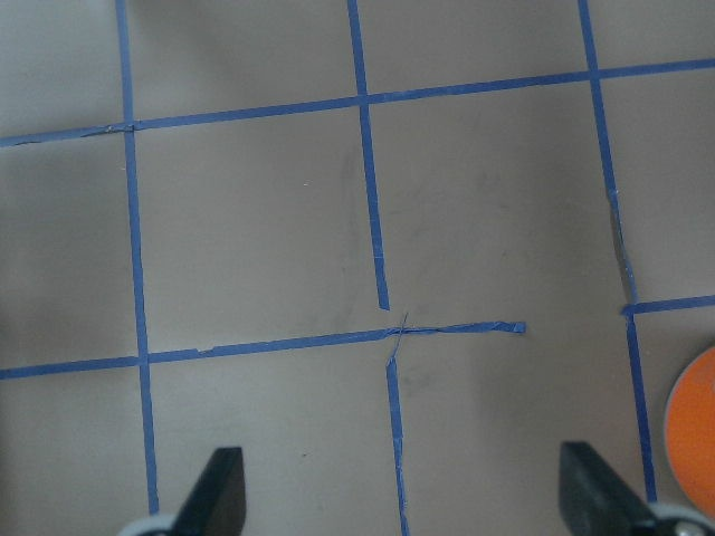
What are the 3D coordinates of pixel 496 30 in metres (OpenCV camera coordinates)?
(0.141, -0.245, 0.531)

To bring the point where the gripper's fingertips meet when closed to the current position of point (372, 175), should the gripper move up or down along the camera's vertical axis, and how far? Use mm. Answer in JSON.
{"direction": "up", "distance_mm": 153}

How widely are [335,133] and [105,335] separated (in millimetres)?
308

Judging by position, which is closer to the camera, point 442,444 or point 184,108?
point 442,444

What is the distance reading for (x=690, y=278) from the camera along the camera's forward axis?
506 mm

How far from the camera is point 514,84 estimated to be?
20.70 inches

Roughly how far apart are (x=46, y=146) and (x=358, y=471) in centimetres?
45.8

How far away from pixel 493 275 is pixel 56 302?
43.9 cm

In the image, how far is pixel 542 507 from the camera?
0.494 metres

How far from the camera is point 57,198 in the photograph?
0.531 metres

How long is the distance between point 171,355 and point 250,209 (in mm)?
166

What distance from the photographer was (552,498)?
0.494 meters

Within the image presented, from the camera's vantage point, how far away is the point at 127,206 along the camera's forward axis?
0.528 meters

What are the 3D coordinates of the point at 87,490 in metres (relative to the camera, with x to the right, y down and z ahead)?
(-0.266, 0.217, 0.506)

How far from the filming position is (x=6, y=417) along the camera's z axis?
0.514m

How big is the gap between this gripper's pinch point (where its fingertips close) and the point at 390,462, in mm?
364

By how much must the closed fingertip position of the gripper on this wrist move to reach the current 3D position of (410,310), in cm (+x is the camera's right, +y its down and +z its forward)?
(3.9, -1.7, 35.2)

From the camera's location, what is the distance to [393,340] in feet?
1.674

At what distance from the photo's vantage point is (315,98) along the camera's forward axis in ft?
1.742

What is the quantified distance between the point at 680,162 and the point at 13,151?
68.0cm

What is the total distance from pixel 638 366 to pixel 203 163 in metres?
0.475

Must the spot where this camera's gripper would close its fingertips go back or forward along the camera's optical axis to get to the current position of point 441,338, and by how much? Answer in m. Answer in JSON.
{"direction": "forward", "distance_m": 0.349}

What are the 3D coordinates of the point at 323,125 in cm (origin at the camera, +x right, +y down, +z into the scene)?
(-3.6, -14.7, 52.8)
